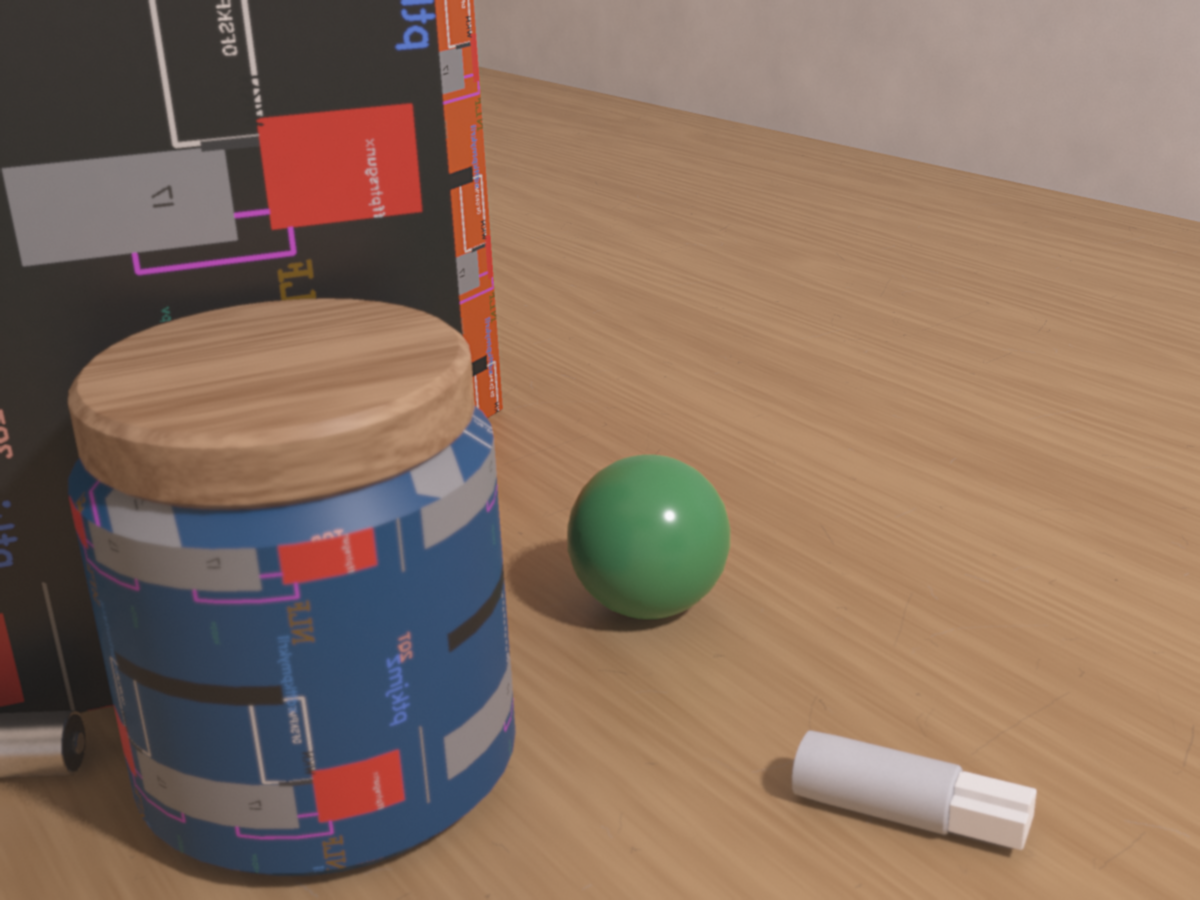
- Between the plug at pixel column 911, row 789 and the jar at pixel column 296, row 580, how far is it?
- From the jar at pixel column 296, row 580 to the plug at pixel column 911, row 789 it is 13.1 centimeters.
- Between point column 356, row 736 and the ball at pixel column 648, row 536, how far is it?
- From the ball at pixel column 648, row 536 to point column 356, row 736 it is 10.3 centimeters.
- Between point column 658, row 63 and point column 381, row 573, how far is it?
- From point column 381, row 573 to point column 658, row 63 it is 81.3 centimeters.
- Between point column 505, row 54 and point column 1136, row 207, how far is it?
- From point column 1136, row 207 to point column 505, row 54 it is 61.0 centimeters.
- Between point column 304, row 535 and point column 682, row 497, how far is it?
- From point column 682, row 497 to point column 304, row 535 it is 12.5 centimeters.
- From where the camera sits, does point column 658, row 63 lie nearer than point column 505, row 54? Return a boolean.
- true
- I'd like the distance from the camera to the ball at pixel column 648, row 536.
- The ball at pixel column 648, row 536 appears at a camera distance of 34.6 centimeters.
